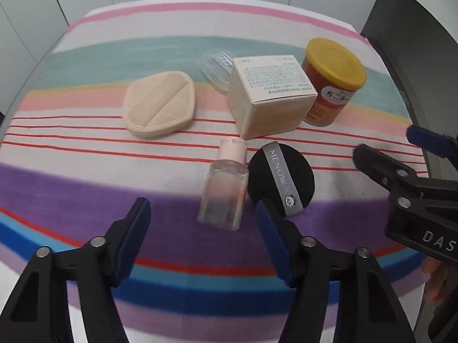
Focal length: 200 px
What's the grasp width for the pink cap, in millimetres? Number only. 19
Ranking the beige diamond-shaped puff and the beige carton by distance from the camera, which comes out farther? beige diamond-shaped puff
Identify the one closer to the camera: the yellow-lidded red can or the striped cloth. yellow-lidded red can
